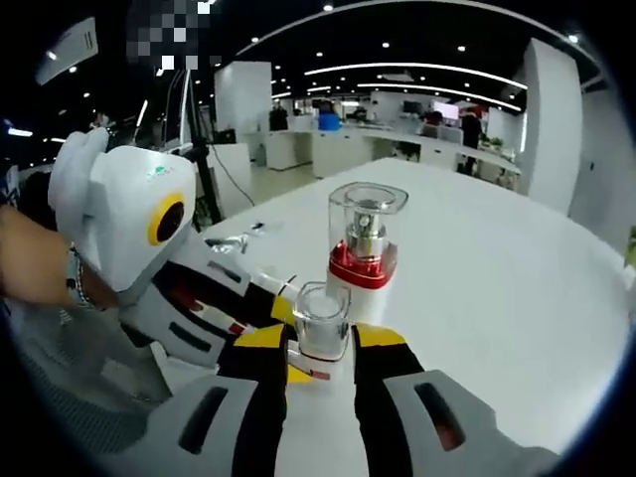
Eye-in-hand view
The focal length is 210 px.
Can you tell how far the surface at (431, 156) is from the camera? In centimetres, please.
About 190 cm

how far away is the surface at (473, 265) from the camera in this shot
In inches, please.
About 11 in

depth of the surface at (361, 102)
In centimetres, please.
About 455 cm

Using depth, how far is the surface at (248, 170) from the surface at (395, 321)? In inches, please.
About 85 in

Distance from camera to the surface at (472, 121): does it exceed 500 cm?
No

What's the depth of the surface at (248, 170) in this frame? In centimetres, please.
About 205 cm

